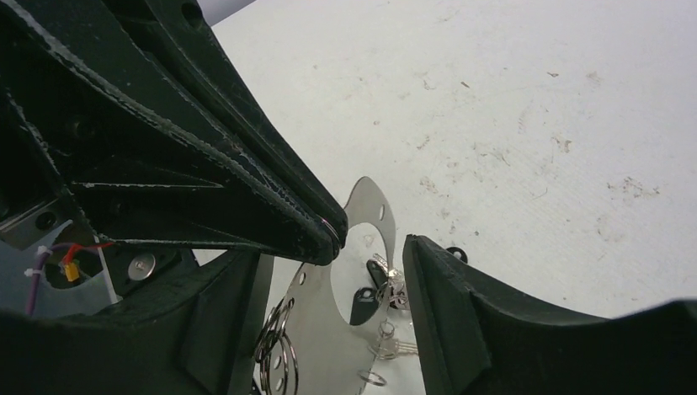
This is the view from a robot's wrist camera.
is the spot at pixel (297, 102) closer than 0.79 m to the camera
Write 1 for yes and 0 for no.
1
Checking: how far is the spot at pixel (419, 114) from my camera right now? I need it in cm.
40.4 cm.
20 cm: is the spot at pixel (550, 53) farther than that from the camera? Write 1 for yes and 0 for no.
1
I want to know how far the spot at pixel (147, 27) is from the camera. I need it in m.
0.095 m.
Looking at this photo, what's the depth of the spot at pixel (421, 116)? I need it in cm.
40.2 cm.
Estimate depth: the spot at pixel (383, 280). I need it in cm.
31.3 cm.
